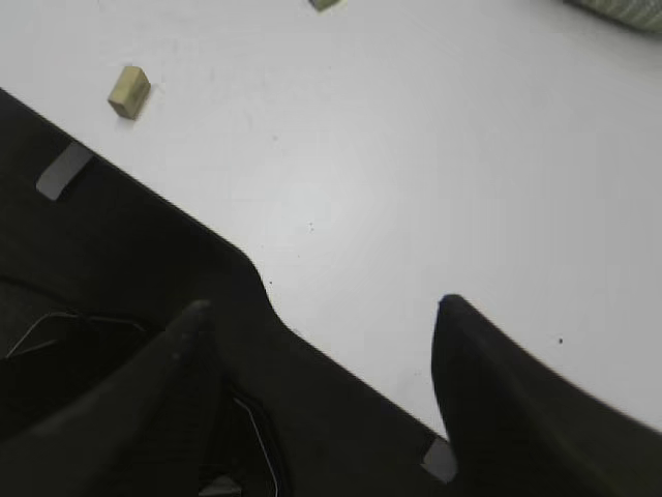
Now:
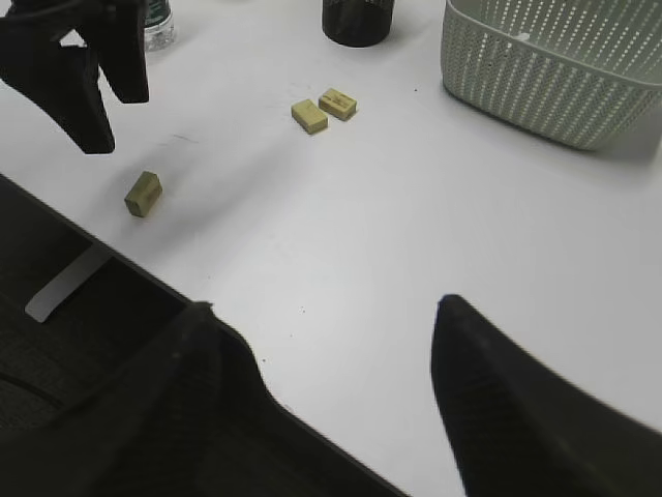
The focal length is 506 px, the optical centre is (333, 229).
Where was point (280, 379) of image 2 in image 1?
[288, 301]
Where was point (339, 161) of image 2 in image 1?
[353, 45]
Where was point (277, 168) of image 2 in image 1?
[281, 55]
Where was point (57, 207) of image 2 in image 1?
[34, 104]
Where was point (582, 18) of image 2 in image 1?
out of view
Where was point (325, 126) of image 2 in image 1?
[336, 1]
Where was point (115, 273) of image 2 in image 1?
hidden
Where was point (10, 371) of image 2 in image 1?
[30, 247]
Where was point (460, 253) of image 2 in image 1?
[489, 160]
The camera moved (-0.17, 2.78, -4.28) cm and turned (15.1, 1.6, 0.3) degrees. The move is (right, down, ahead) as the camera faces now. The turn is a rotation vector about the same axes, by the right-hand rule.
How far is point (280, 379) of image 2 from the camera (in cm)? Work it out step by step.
In image 1: (288, 301)
Lens distortion: small
Without the rotation = (288, 301) rotated by (-15.1, -1.6, -0.3) degrees = (270, 447)
Shift in y = 447 - 379 = 68 px
Pixels from centre = 447 - 229 = 218 px
Depth = (focal length * move down - pixels from centre * move ahead) / shift = (506 * 2.78 - 218 * (-4.28)) / 68 = (1406.68 - (-933.04)) / 68 = 2339.72 / 68 = 34.4 cm
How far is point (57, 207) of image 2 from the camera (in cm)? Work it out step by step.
In image 1: (34, 104)
Lens distortion: small
Without the rotation = (34, 104) rotated by (-15.1, -1.6, -0.3) degrees = (23, 240)
Shift in x = 23 - 57 = -34 px
Pixels from centre = 23 - 333 = -310 px
Depth = (focal length * move right - pixels from centre * move ahead) / shift = (506 * (-0.17) - (-310) * (-4.28)) / (-34) = (-86.02 - 1326.8) / (-34) = -1412.82 / (-34) = 41.6 cm
